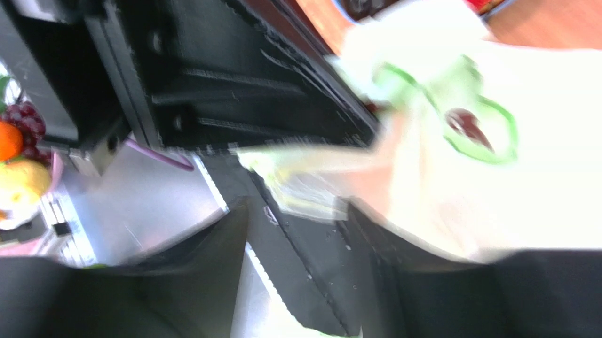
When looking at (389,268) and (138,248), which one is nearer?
(389,268)

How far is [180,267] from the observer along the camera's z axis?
0.065 m

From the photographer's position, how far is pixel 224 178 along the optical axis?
1.339 feet

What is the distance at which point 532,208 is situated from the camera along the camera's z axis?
0.249m

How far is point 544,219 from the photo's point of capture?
247mm

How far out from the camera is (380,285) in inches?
2.77

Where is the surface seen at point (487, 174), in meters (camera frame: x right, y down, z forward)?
(0.167, 0.006, 0.263)

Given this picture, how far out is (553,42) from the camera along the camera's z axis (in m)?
0.238

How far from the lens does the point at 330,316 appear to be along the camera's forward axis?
1.125ft

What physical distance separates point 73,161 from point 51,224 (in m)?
0.717

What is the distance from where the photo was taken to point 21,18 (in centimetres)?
7.3

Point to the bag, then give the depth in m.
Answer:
[495,190], 0.261 m

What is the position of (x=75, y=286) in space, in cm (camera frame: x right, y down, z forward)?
(-2.6, 1.4, 3.6)

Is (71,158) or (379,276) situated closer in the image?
(379,276)

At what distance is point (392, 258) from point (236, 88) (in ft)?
0.233

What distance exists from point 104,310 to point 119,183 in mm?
565

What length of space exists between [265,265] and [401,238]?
31.9cm

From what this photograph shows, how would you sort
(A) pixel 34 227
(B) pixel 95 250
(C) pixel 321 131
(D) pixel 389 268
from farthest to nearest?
1. (A) pixel 34 227
2. (B) pixel 95 250
3. (C) pixel 321 131
4. (D) pixel 389 268
